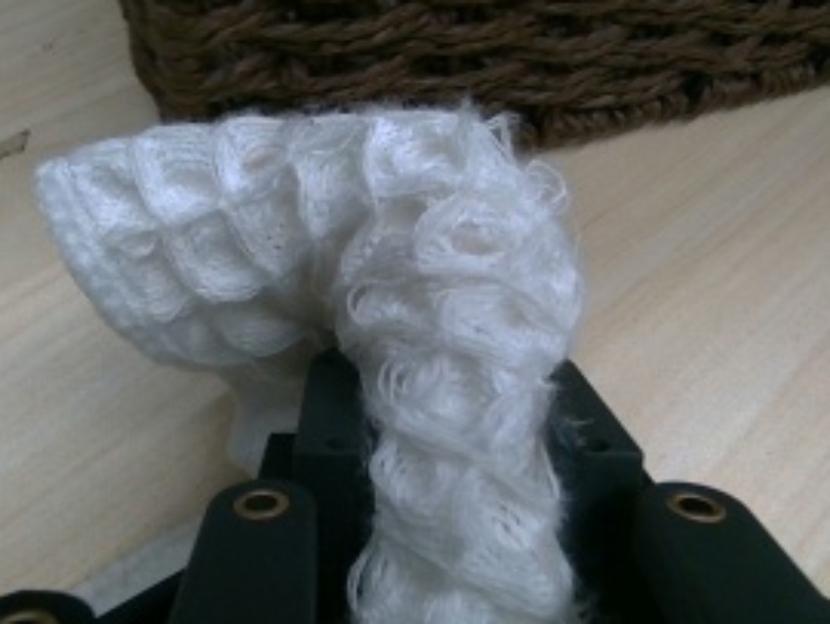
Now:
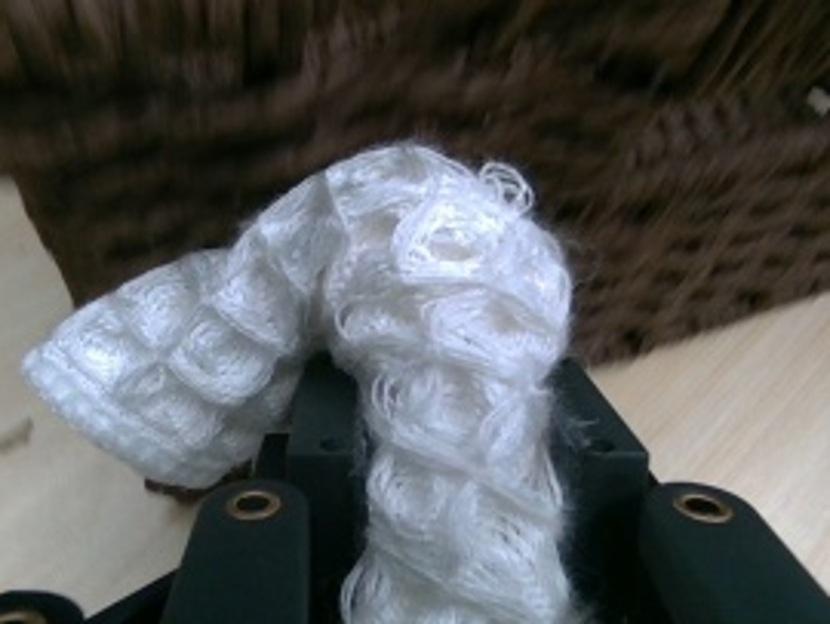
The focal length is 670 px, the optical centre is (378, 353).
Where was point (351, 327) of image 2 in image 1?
moved
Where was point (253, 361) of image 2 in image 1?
moved
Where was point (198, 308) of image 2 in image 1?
moved
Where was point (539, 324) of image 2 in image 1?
moved
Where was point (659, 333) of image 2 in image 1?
[715, 82]
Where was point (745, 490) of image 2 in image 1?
[791, 250]
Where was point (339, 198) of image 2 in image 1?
moved
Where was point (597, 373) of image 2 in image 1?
[643, 129]
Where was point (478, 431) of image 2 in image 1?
moved
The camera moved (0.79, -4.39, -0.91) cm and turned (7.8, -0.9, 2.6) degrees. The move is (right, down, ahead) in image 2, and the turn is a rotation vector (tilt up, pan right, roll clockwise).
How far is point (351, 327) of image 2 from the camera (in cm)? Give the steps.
Match in image 1: it moved, so can't triangulate
Depth ≈ 7.4 cm
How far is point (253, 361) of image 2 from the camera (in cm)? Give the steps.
Match in image 1: it moved, so can't triangulate
Depth ≈ 8.4 cm
